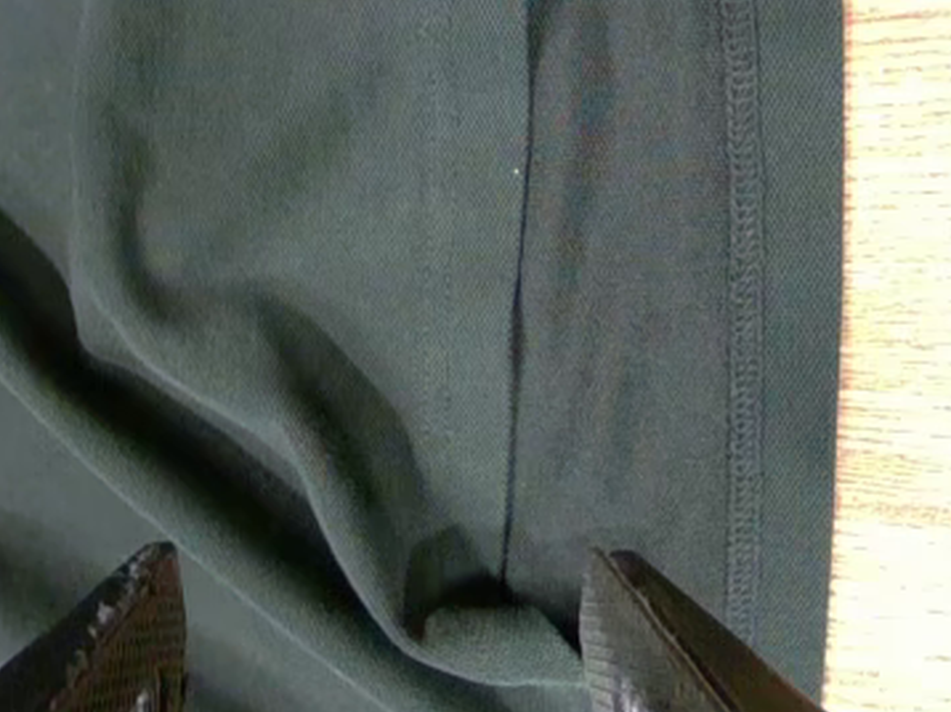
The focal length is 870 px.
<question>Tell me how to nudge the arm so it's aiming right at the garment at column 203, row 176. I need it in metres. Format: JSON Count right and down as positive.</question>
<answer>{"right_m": -0.046, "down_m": -0.009}</answer>
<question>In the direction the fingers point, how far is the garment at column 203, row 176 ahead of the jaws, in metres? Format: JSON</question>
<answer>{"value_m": 0.115}</answer>
